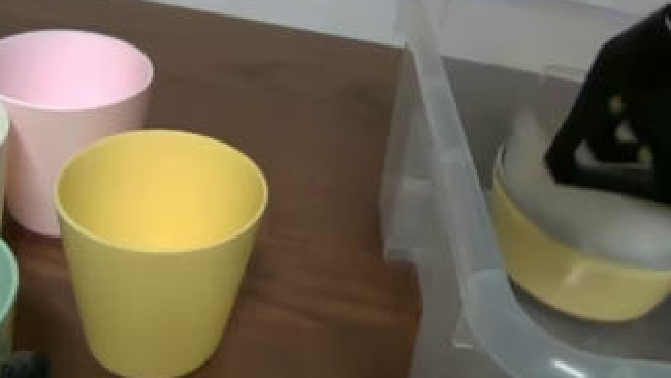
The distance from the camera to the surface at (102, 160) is 27.4 cm.
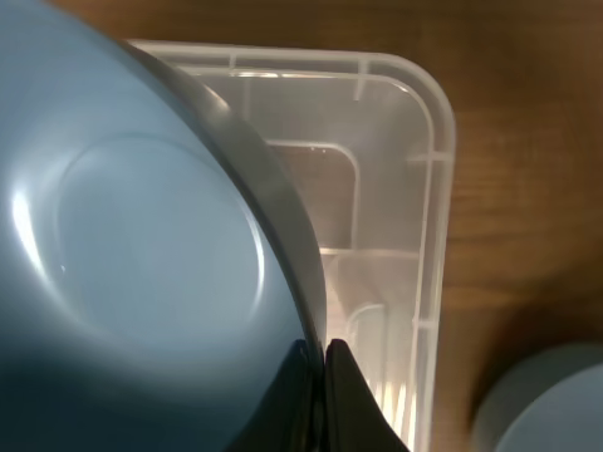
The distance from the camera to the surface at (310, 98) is 26.3 cm.
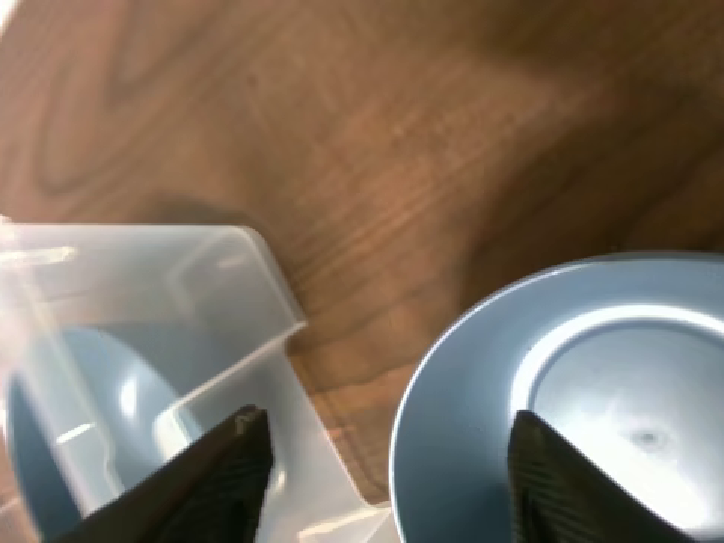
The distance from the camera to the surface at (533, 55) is 18.4 cm.
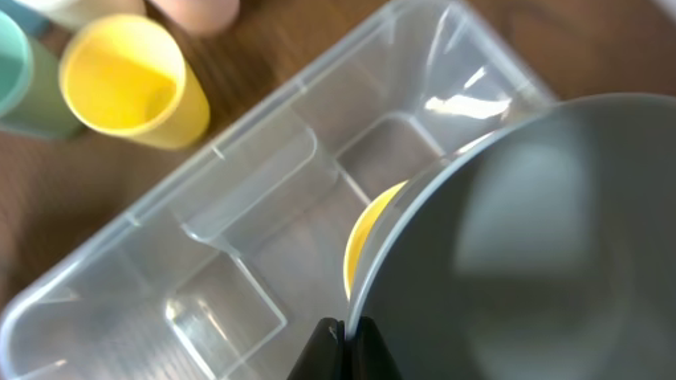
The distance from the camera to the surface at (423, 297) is 13.4 cm.
